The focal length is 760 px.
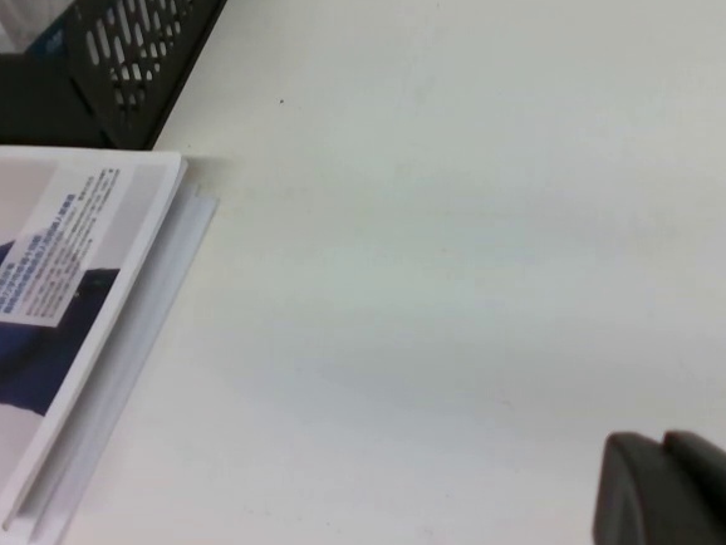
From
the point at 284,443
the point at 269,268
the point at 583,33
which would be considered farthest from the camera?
the point at 583,33

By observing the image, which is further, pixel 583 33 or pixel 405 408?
pixel 583 33

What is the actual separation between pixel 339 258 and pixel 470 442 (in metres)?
0.12

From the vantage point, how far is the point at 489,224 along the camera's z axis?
0.40 m

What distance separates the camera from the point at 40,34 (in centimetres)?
46.1

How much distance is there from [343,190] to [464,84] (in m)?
0.11

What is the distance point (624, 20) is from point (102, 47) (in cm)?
31.0

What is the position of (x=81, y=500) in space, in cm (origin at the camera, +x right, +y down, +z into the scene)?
(-12.4, 10.0, 33.3)

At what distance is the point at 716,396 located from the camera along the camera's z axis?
0.32 m

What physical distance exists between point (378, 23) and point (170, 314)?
25.0 centimetres

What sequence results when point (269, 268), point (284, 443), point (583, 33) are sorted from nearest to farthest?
point (284, 443) < point (269, 268) < point (583, 33)

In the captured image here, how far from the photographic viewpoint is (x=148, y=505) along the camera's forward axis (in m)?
0.33

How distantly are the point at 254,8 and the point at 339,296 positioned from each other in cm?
26.7

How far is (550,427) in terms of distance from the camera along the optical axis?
32.4 centimetres

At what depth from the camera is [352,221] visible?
1.344 feet

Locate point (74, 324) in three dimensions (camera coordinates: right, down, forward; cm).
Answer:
(-13.8, 2.5, 36.5)

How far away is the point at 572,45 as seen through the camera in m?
0.47

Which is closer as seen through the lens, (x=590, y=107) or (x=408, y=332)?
(x=408, y=332)

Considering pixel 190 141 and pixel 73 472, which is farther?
pixel 190 141

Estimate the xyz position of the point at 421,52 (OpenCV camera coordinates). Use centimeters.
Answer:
(3.7, -14.0, 48.8)

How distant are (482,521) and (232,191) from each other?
0.23 meters

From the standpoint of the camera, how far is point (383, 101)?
18.33 inches

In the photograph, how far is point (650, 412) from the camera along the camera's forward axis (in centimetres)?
32.2
